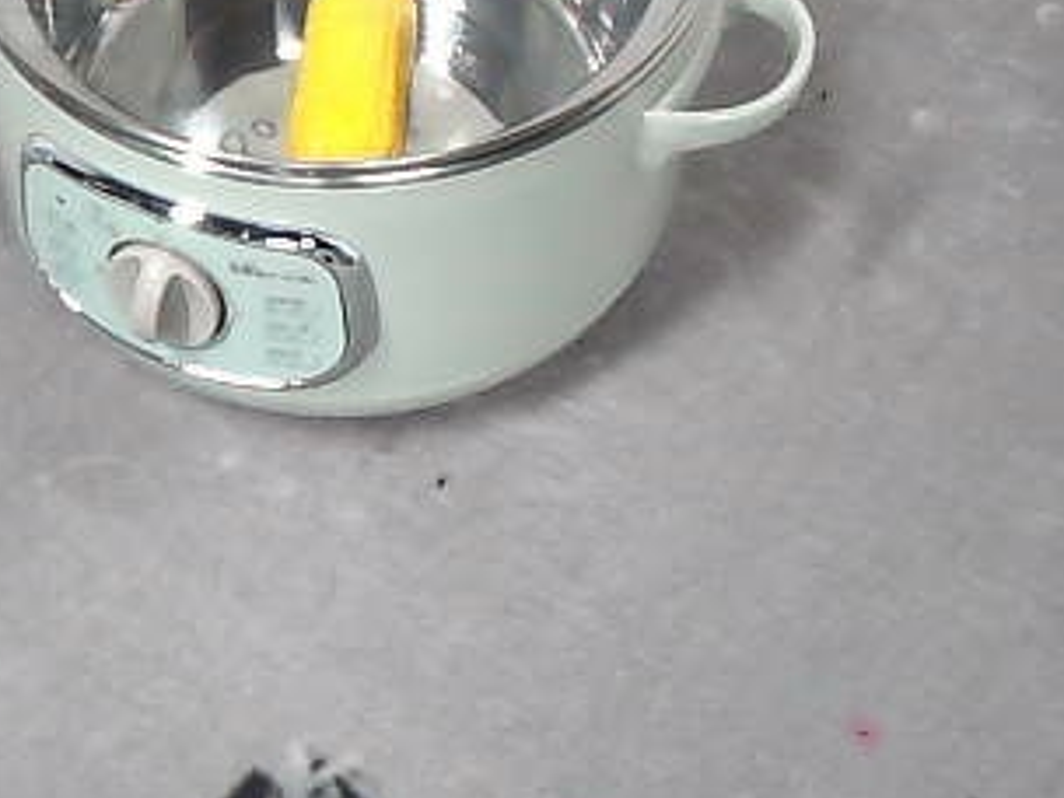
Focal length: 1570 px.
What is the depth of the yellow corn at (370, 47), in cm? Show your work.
Real size: about 4.0 cm
Opposite edges: (304, 40), (415, 53)
Apparent size = sqrt((415 - 304)^2 + (53 - 40)^2) = 112 px
Depth = focal length * real size / apparent size = 1570 * 4.0 / 112 = 56.1 cm
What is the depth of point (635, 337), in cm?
57.2
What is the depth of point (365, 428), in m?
0.555
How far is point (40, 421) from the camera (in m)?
0.559
